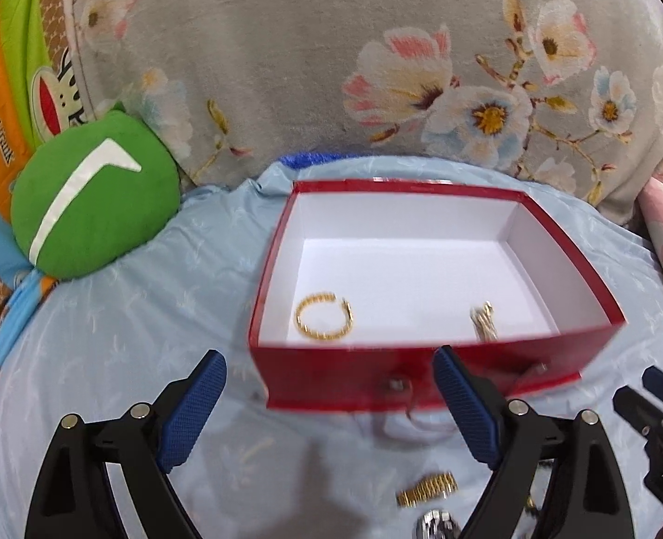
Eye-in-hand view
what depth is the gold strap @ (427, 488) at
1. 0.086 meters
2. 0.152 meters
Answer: 2
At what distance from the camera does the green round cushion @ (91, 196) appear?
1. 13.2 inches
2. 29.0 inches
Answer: 1
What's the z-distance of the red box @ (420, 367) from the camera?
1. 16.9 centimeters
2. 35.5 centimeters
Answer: 1
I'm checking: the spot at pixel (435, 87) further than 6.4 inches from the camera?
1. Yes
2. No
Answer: 1
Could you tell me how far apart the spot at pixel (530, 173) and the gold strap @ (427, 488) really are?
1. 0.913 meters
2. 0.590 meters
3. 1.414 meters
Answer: 2
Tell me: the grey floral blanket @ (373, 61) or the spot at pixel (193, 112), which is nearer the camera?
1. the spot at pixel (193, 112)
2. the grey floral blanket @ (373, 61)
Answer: 2
